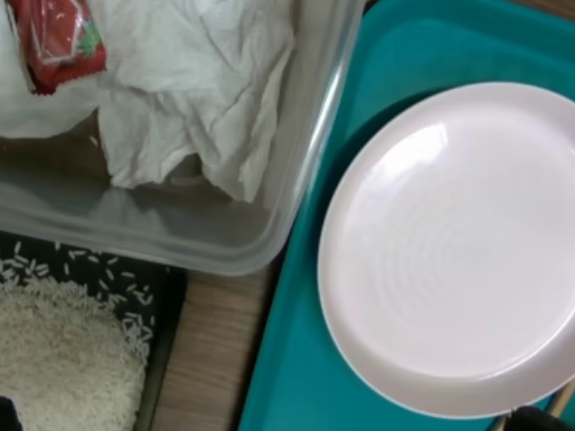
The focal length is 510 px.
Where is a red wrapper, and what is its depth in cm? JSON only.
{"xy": [64, 53], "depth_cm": 21.9}
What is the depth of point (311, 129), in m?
0.177
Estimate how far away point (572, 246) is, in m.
0.299
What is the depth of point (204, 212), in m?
0.244
